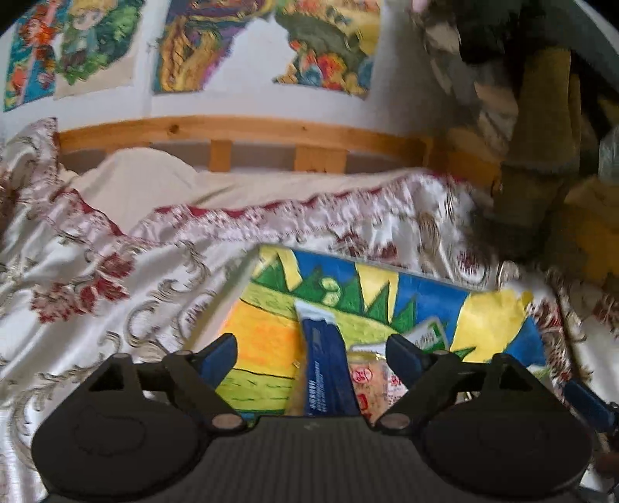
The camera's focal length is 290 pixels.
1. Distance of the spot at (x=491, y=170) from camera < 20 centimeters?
No.
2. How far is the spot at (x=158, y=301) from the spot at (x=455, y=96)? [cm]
Approximately 69.2 centimeters.
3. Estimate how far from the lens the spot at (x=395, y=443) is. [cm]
Approximately 5.2 centimeters.
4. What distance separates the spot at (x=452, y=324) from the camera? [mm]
Approximately 314 millimeters.
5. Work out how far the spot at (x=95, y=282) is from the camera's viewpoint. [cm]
Approximately 27.0 centimeters.
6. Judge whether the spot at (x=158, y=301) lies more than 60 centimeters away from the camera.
No.
